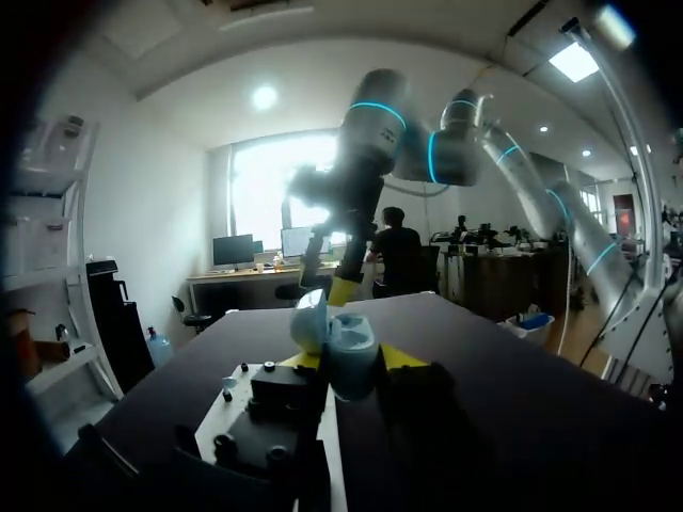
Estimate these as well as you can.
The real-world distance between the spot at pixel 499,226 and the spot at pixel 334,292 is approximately 3.1 m.
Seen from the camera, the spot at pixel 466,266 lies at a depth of 1.9 m.
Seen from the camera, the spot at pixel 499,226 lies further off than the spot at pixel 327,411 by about 2.4 m.
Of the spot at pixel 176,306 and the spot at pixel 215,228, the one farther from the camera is the spot at pixel 215,228.
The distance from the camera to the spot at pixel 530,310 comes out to 1.2 m.
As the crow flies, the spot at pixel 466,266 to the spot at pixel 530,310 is 0.8 m.
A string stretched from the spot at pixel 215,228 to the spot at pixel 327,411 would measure 3.0 m.
